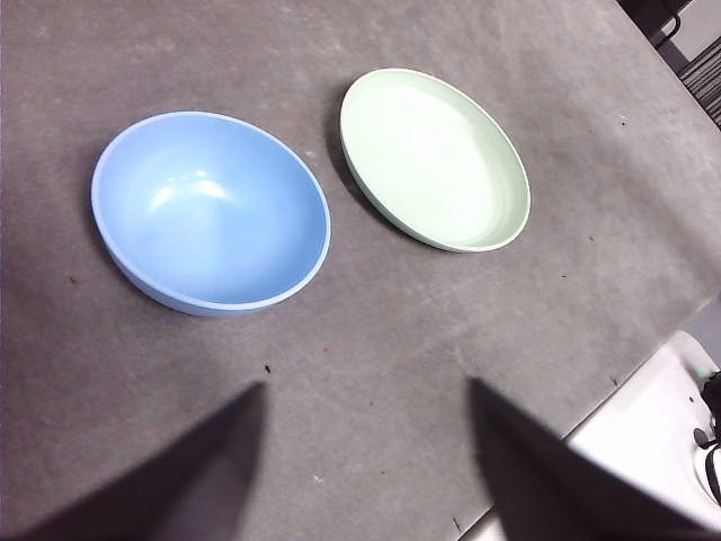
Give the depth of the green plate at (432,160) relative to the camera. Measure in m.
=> 0.490 meters, roughly.
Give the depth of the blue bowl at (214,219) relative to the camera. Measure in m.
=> 0.350 meters, roughly.
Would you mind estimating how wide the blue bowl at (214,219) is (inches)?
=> Somewhere near 5.5 inches.
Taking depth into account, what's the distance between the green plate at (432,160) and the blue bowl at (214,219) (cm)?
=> About 22.8 centimeters.
